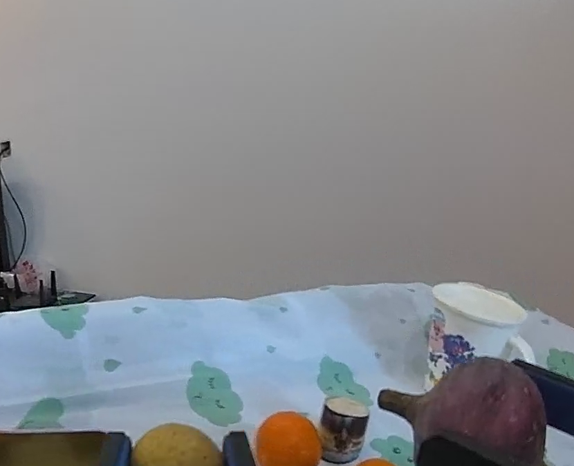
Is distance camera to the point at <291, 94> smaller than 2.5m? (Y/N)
Y.
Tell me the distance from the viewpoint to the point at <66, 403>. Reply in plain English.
I'd say 0.276m.
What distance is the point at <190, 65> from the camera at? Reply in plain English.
About 1.329m.
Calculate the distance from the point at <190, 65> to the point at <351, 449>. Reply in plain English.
It's about 1.331m.
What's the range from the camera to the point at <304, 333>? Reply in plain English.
About 0.395m from the camera.
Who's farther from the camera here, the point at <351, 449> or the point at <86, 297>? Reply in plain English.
The point at <86, 297> is the more distant one.
